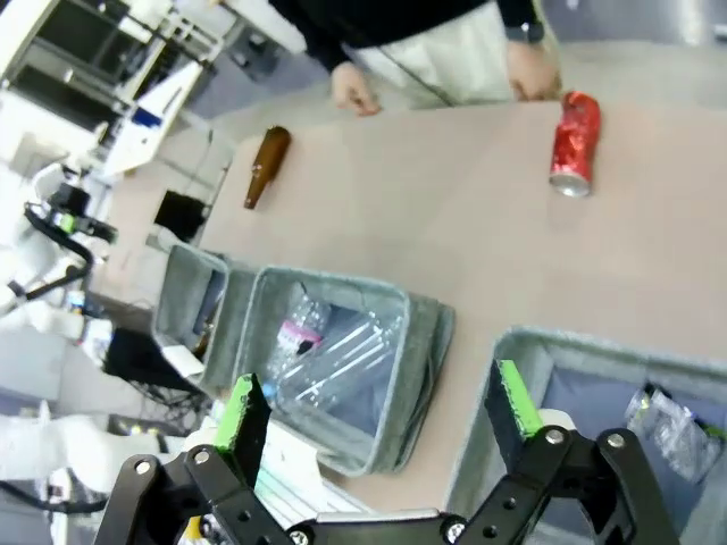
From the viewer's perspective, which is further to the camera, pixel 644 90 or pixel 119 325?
pixel 119 325

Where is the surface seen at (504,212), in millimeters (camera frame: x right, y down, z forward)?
(181, -87, 507)

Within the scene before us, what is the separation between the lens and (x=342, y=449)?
52.3 cm

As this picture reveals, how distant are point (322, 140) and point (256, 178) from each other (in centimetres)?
16.2

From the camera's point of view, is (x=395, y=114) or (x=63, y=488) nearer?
(x=395, y=114)

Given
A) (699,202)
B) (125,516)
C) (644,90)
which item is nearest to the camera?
(125,516)

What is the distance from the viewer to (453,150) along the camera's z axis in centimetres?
58.8

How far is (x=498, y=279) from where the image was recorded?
488 millimetres

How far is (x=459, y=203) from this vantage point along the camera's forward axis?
55.5cm

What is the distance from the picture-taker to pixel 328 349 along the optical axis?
618 mm

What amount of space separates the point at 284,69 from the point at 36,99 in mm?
3115

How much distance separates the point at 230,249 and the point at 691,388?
874mm

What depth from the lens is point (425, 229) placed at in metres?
0.58

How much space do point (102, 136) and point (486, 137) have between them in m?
4.80

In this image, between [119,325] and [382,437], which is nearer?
[382,437]

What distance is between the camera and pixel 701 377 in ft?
0.92

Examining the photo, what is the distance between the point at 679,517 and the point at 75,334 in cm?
200.6

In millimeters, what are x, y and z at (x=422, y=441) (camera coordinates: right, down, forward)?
(72, 199, 484)

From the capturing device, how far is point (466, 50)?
0.61 meters

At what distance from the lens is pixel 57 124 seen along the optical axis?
139.72 inches

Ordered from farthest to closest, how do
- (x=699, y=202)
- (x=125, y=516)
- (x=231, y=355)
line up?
1. (x=231, y=355)
2. (x=699, y=202)
3. (x=125, y=516)

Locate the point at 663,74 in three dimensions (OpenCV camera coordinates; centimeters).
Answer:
(109.8, -75.5, 109.3)

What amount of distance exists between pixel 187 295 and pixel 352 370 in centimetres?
50.1
